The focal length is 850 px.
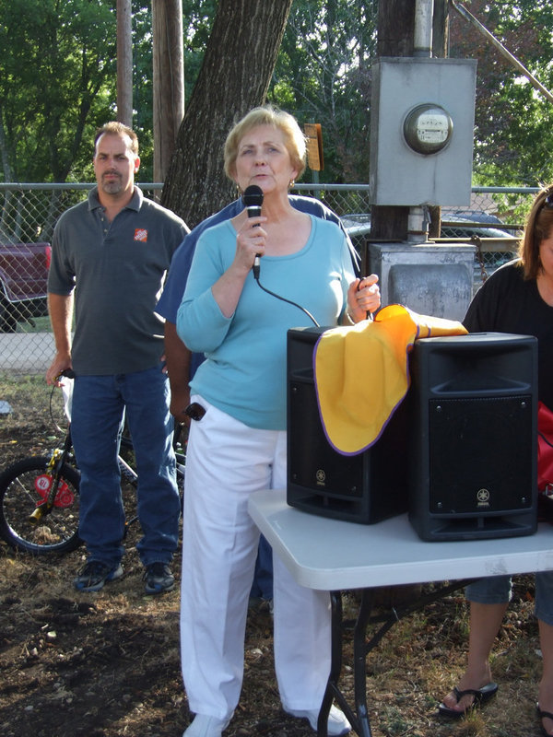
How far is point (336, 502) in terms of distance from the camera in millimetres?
2223

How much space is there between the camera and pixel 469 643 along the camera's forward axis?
10.6ft

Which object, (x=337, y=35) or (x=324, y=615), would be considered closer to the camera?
(x=324, y=615)

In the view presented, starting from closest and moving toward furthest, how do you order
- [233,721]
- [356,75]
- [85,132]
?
[233,721]
[356,75]
[85,132]

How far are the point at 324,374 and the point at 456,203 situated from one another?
5.65 feet

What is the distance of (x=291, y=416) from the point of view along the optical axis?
227 cm

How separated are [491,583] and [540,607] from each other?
178mm

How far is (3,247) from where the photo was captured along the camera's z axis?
1044cm

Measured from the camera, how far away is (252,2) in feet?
16.8

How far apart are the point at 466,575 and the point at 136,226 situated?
2.73 meters

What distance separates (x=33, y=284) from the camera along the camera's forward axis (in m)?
10.5

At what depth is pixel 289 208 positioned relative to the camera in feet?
8.92

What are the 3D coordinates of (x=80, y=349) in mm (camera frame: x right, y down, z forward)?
(-950, -92, 4109)

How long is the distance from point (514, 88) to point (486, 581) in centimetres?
1945

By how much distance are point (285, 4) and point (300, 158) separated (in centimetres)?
280

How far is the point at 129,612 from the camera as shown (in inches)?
154

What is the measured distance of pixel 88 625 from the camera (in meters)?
3.79

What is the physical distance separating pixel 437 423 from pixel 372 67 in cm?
213

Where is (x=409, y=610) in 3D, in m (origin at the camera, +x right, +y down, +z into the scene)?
(0.34, 0.62, 2.18)

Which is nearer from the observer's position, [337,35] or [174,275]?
[174,275]

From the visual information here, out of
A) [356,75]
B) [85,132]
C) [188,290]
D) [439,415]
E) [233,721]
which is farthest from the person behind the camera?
[85,132]

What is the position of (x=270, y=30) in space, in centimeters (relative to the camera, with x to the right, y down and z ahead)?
(-4, -207, 519)
